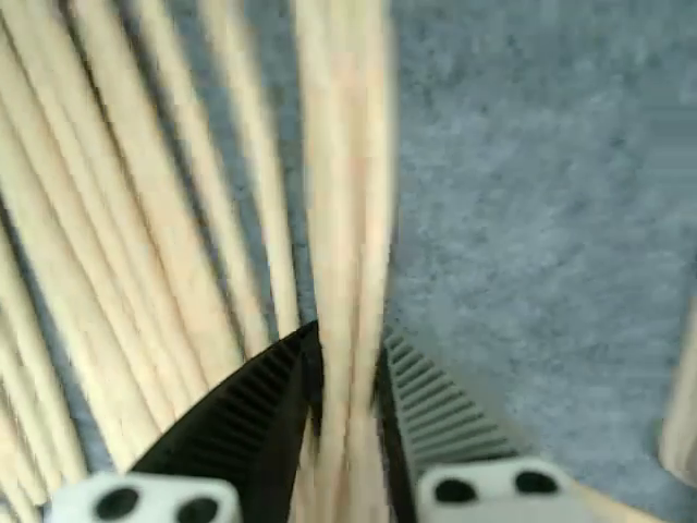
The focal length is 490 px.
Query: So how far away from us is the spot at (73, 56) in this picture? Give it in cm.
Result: 10.0 centimetres from the camera.
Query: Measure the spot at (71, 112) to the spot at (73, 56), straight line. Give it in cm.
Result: Looks like 1.1 centimetres.
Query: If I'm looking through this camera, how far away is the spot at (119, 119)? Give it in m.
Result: The camera is 0.105 metres from the spot at (119, 119).
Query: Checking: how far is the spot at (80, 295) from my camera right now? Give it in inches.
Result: Maybe 4.7 inches.
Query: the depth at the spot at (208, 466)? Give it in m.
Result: Estimated at 0.083 metres.
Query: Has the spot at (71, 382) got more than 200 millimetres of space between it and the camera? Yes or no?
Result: no
